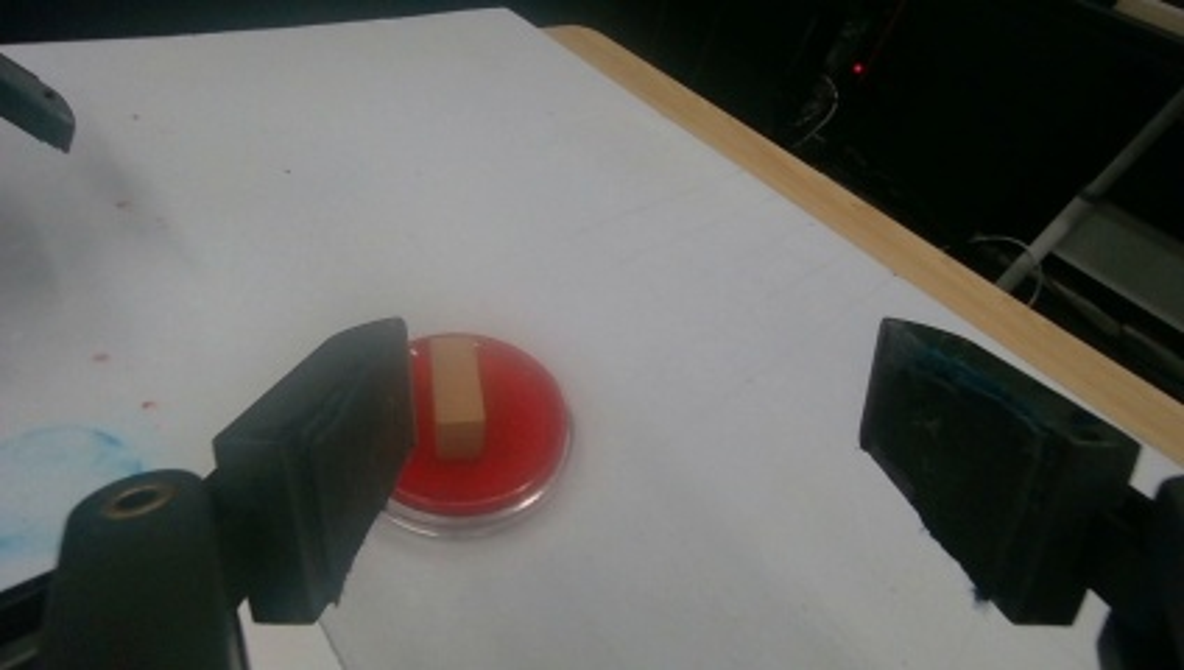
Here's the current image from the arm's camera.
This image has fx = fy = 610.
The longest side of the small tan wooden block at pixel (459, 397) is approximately 4.0 centimetres.
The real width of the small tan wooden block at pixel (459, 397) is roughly 1.4 centimetres.
